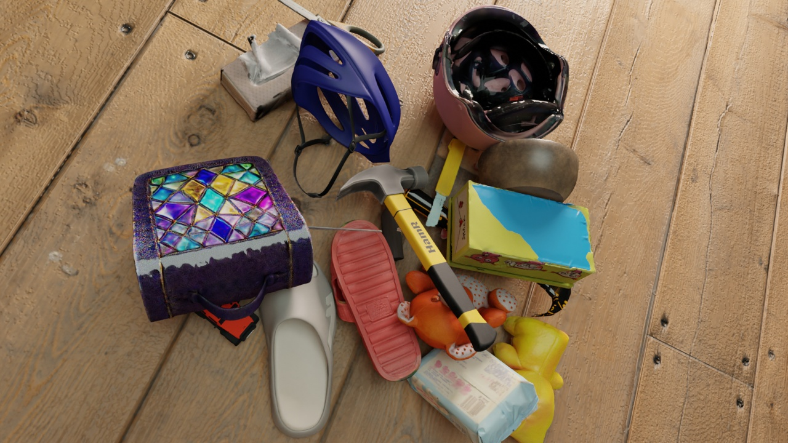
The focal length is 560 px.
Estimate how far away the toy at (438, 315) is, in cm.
84.3
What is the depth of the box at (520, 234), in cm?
88.8
